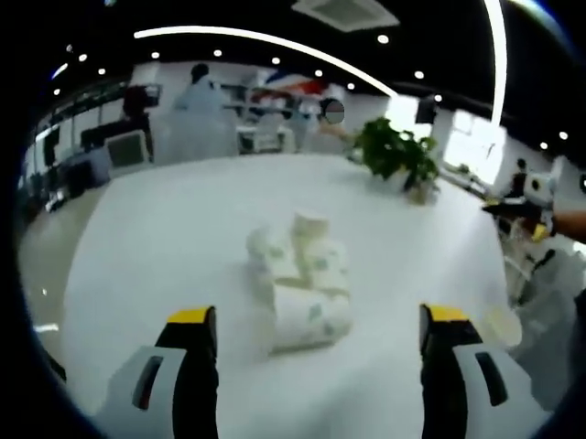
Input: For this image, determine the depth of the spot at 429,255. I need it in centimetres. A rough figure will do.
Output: 40
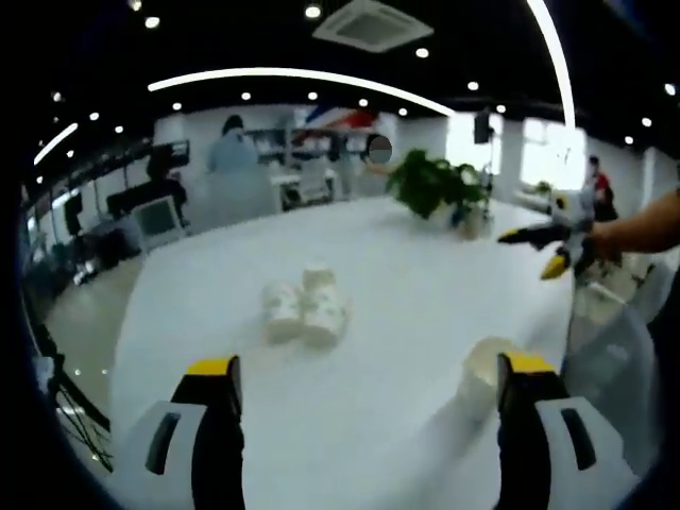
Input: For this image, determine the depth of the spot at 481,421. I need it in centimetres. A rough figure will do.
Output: 20
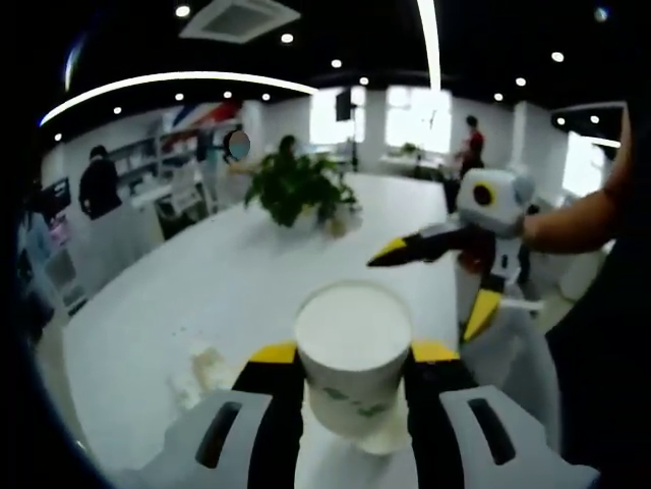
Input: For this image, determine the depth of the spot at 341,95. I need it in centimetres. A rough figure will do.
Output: 179
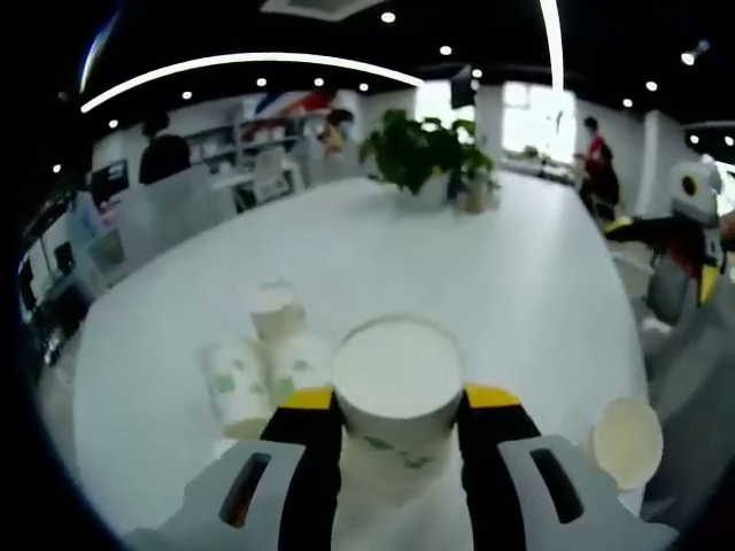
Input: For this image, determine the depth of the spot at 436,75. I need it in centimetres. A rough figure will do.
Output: 393
